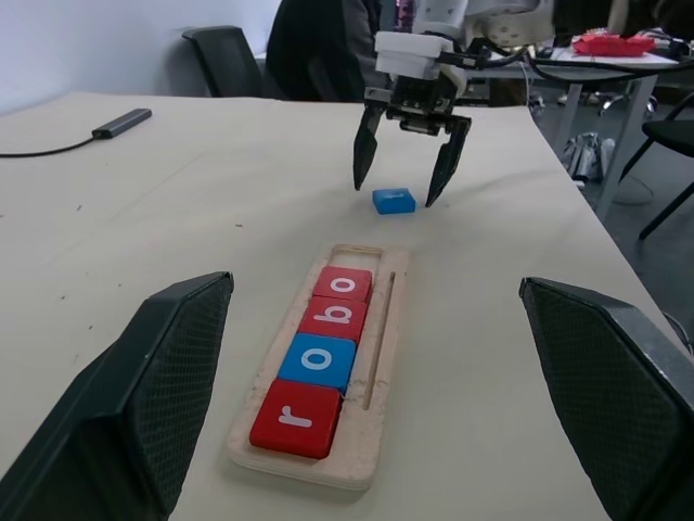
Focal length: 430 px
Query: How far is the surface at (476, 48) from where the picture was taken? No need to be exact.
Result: I'd estimate 13 in.
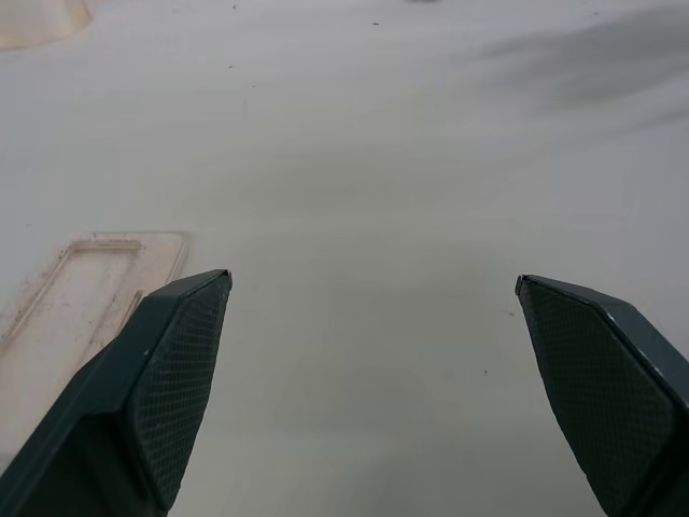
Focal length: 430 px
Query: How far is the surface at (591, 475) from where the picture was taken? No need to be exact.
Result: I'd estimate 3 in.
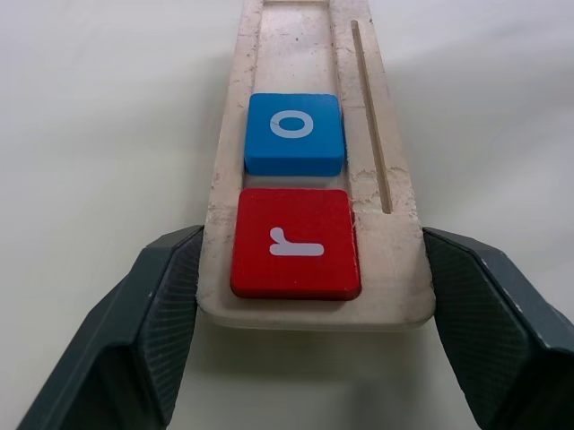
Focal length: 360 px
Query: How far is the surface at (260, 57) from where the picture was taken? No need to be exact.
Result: I'd estimate 6 in.
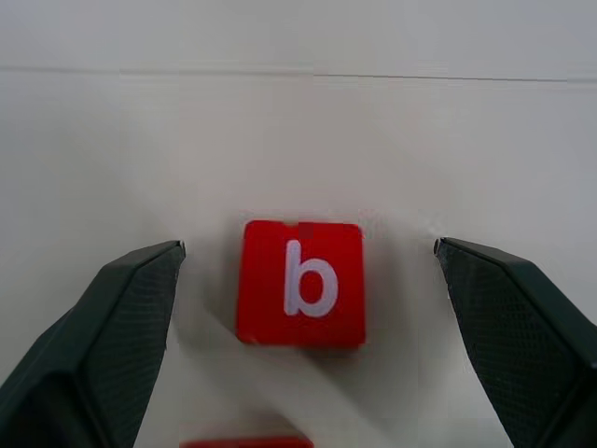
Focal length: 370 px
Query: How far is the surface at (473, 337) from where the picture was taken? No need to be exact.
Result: I'd estimate 3 in.
